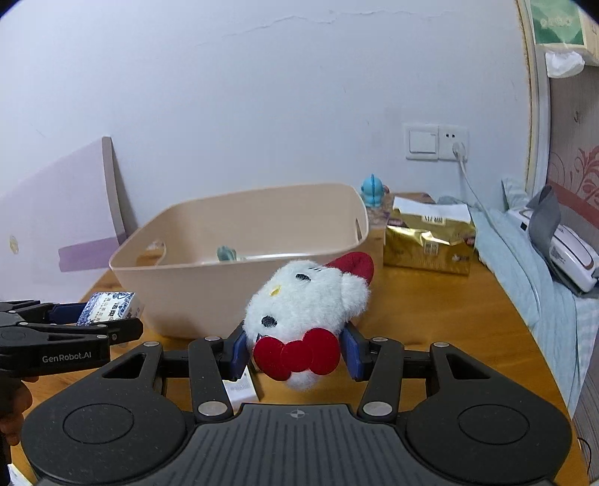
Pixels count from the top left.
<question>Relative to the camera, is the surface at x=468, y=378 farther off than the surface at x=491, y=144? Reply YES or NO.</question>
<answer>NO</answer>
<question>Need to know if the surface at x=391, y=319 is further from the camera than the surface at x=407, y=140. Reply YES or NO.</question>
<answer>NO</answer>
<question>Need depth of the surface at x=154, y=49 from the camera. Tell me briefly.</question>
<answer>Depth: 49.1 cm.</answer>
